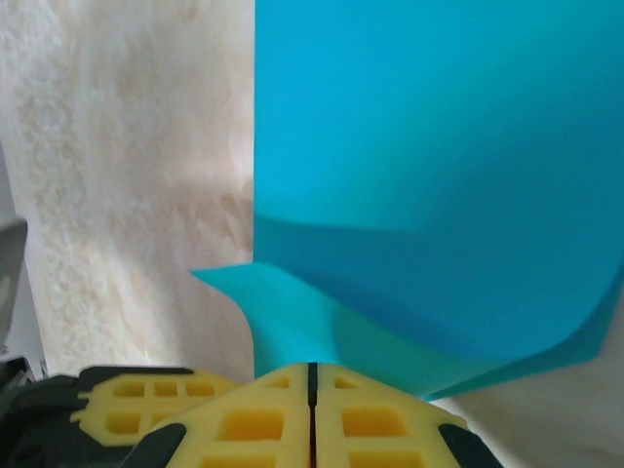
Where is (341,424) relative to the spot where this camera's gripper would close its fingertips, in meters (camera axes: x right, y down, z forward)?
(0.004, -0.004, -0.029)

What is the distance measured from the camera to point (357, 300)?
0.104 meters

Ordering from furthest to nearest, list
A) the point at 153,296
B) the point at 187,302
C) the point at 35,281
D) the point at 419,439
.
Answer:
the point at 35,281 → the point at 153,296 → the point at 187,302 → the point at 419,439

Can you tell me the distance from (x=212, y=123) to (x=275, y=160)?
1.48 inches

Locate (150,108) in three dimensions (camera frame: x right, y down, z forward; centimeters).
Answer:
(-7.3, -5.9, 17.3)

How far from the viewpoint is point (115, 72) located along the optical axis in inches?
7.60

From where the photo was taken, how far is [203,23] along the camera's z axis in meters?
0.133

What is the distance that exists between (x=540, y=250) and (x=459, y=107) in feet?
0.105

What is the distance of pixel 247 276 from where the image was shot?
0.463 ft

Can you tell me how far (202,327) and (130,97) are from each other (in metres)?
0.117

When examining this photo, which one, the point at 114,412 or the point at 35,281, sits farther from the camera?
the point at 35,281

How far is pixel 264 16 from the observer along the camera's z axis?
11.2cm

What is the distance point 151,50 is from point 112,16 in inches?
1.75

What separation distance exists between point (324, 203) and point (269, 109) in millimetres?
35

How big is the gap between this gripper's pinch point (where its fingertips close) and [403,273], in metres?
0.034

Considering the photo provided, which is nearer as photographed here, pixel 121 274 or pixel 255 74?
pixel 255 74

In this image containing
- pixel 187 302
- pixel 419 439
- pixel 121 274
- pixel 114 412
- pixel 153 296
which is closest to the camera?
pixel 419 439

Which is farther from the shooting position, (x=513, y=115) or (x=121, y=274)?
(x=121, y=274)

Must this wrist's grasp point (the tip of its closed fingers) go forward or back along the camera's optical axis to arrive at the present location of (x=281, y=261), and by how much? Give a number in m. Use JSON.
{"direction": "forward", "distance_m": 0.033}

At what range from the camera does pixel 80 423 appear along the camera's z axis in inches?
4.35

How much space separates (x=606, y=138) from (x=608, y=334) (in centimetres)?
3.4

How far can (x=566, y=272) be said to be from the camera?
69mm

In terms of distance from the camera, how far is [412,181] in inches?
3.44

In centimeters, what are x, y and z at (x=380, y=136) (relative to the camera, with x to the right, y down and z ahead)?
(1.6, -2.4, 9.2)

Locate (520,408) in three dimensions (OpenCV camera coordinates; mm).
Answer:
(44, 36, 80)

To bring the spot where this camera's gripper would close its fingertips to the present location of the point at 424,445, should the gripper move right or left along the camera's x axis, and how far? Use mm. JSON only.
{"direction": "right", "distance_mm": 17}

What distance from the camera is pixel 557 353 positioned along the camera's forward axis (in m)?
0.073
